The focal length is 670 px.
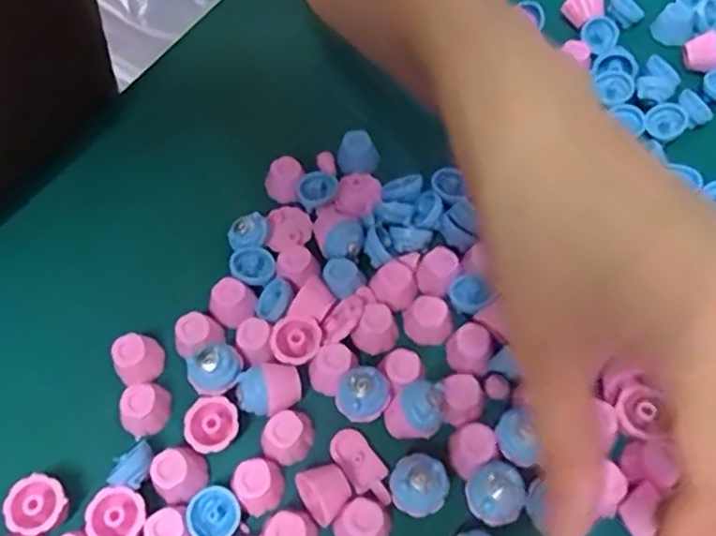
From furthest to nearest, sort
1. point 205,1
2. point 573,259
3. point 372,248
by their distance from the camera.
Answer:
point 205,1, point 372,248, point 573,259

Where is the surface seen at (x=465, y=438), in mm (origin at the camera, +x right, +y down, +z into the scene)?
(40, 63, 246)

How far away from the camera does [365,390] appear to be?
247 mm

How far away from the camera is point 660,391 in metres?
0.157

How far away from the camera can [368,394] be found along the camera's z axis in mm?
247

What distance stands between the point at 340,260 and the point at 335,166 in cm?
5.8

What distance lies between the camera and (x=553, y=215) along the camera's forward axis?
170 mm

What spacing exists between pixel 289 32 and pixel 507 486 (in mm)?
248

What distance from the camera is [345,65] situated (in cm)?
34.5

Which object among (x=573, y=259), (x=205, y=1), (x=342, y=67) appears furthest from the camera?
(x=205, y=1)

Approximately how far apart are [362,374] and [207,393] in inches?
2.39

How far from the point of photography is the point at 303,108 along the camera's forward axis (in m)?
0.357

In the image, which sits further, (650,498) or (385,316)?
(385,316)

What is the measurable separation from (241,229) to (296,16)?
125 millimetres

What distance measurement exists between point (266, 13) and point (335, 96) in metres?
0.056

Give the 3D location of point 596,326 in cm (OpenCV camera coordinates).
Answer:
(5.8, 1.4, 16.3)

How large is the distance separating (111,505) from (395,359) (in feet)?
0.383

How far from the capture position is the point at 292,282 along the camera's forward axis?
28.2 centimetres

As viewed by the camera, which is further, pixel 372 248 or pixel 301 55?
pixel 301 55

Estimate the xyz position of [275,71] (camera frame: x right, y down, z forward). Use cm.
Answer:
(-4.4, -10.5, 35.8)

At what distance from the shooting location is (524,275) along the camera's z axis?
0.585 ft

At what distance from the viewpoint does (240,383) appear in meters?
0.256

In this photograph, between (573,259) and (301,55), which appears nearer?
(573,259)
